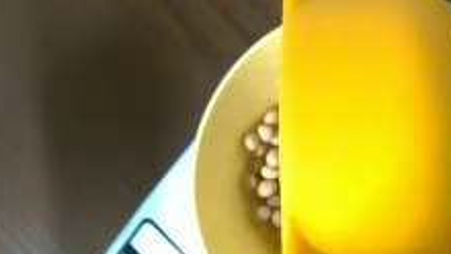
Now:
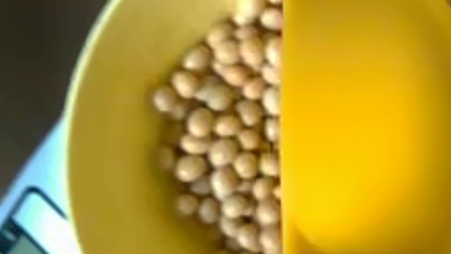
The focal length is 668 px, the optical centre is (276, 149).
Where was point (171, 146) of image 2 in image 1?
[254, 173]
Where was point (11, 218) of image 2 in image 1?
[128, 243]
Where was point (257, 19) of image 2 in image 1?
hidden
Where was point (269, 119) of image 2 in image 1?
hidden
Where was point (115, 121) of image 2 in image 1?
[223, 153]
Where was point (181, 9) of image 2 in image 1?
[266, 83]
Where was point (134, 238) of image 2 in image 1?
[231, 230]
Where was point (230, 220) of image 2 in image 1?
hidden
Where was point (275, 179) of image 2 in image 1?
hidden
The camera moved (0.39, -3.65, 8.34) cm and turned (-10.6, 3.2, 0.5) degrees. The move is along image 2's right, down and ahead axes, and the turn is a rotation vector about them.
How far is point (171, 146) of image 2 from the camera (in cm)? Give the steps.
In image 1: (254, 173)
Lens distortion: small
Corrected for the turn = (254, 173) rotated by (10.6, -3.2, -0.5) degrees = (216, 49)
Shift in y = 49 − 146 = -97 px
Pixels from centre = 49 − 149 = -100 px
Depth = (focal length × move down − pixels from centre × move ahead) / shift = (668 × (-3.65) − (-100) × 8.34) / (-97) = (-2438.2 − (-834)) / (-97) = -1604.2 / (-97) = 16.5 cm
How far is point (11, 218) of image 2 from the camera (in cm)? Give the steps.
In image 1: (128, 243)
Lens distortion: small
Corrected for the turn = (128, 243) rotated by (10.6, -3.2, -0.5) degrees = (90, 121)
Shift in y = 121 − 218 = -97 px
Pixels from centre = 121 − 149 = -28 px
Depth = (focal length × move down − pixels from centre × move ahead) / shift = (668 × (-3.65) − (-28) × 8.34) / (-97) = (-2438.2 − (-233.52)) / (-97) = -2204.68 / (-97) = 22.7 cm
